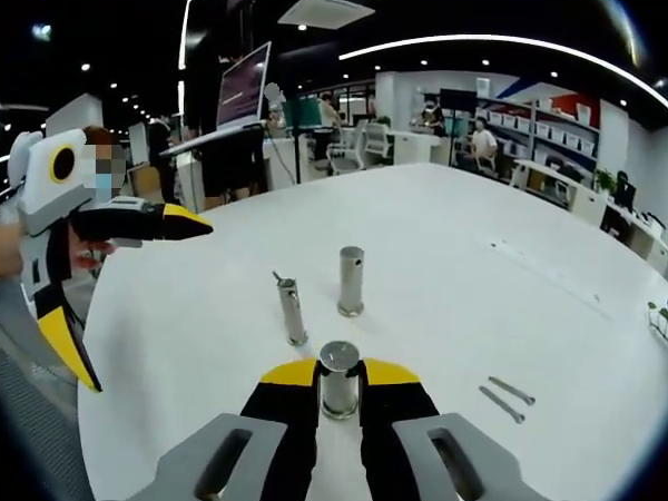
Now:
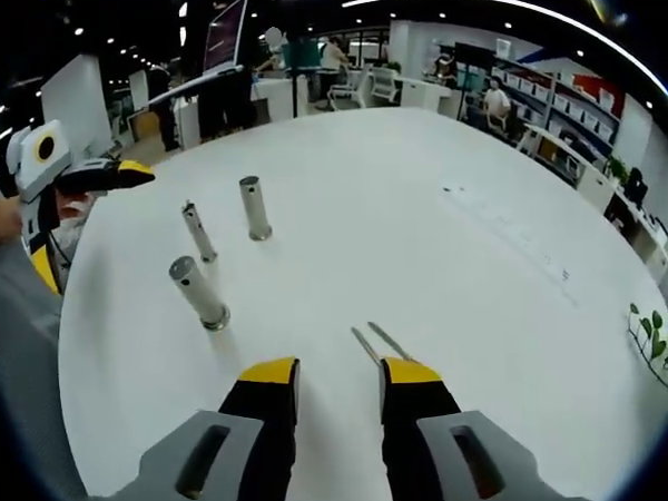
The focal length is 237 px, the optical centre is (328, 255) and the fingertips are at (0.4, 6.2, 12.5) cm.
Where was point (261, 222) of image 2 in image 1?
[355, 297]
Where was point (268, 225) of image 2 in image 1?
[361, 301]
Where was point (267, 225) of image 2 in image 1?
[360, 301]
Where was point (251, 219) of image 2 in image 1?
[344, 293]
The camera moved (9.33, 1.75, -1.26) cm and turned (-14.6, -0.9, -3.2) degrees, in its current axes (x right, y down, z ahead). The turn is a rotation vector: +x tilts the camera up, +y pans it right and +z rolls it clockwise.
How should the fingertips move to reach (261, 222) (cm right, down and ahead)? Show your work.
Same point in image 1: (355, 297)
Lens distortion: small
Corrected for the turn = (355, 297) rotated by (14.6, 0.9, 3.2) degrees = (358, 238)
Disparity in x = 358 − 261 = 97 px
Pixels from centre = 358 − 328 = 30 px
Depth = (focal length × move right − pixels from centre × move ahead) ÷ disparity = (237 × 9.33 − 30 × (-1.26)) ÷ 97 = (2211.21 − (-37.8)) ÷ 97 = 2249.01 ÷ 97 = 23.2 cm
Right of the camera ≈ -6.8 cm
Down from the camera ≈ -3.4 cm
From the fingertips = (right, down, depth) − fingertips = (-6.8, -3.4, 23.2) − (0.4, 6.2, 12.5) = (-7.2, -9.6, 10.7) cm
Would the fingertips close on that exact spot? no
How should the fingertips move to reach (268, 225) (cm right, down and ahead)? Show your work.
Same point in image 1: (361, 301)
Lens distortion: small
Corrected for the turn = (361, 301) rotated by (14.6, 0.9, 3.2) degrees = (363, 242)
Disparity in x = 363 − 268 = 95 px
Pixels from centre = 363 − 328 = 35 px
Depth = (focal length × move right − pixels from centre × move ahead) ÷ disparity = (237 × 9.33 − 35 × (-1.26)) ÷ 95 = (2211.21 − (-44.1)) ÷ 95 = 2255.31 ÷ 95 = 23.7 cm
Right of the camera = (x − centre x) × depth ÷ focal length = (268 − 328) × 23.7 ÷ 237 = -6.0 cm
Down from the camera = (y − centre y) × depth ÷ focal length = (225 − 255) × 23.7 ÷ 237 = -3.0 cm
From the fingertips = (right, down, depth) − fingertips = (-6.0, -3.0, 23.7) − (0.4, 6.2, 12.5) = (-6.4, -9.2, 11.2) cm
Would the fingertips close on that exact spot? no
